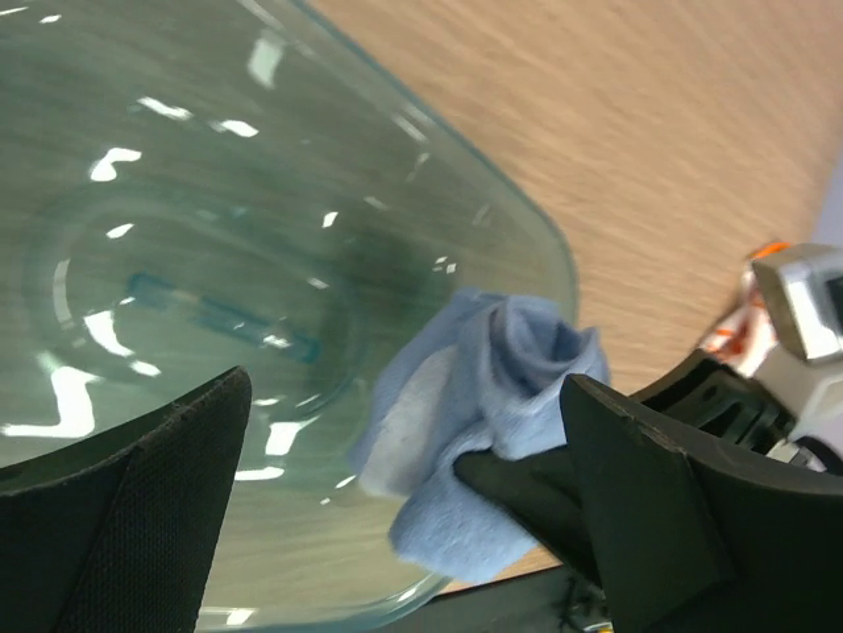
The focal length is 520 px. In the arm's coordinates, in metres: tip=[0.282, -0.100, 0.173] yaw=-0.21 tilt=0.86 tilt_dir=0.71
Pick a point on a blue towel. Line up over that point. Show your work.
Blue towel: pixel (476, 383)
Spot straight below the gripper: (240, 296)
Gap right in the image ≈ 0.057 m
Gap up in the image ≈ -0.024 m
Image right, in the arm's axes = (cos(yaw), sin(yaw)) = (cos(-0.21), sin(-0.21)) = (0.978, -0.208)
Image up, in the arm's axes = (-sin(yaw), cos(yaw)) = (0.208, 0.978)
Move = gap right × image right + gap up × image up = 0.057 × (0.978, -0.208) + (-0.024) × (0.208, 0.978) = (0.051, -0.035) m
New position = tip + move = (0.282, -0.100) + (0.051, -0.035) = (0.333, -0.135) m
Length of the move = √(0.051² + (-0.035)²) = 0.062 m
Lined up before moving (within 0.02 m)? 0.062 ≥ 0.02, so no
